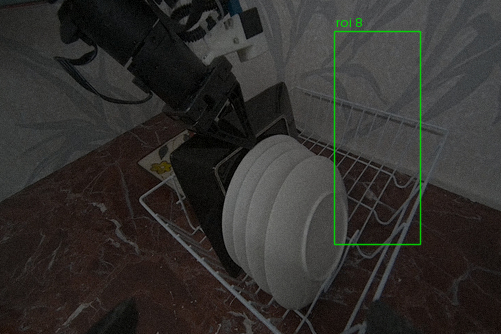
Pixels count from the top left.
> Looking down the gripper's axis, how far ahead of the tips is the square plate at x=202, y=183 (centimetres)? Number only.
18.7
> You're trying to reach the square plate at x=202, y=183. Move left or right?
left
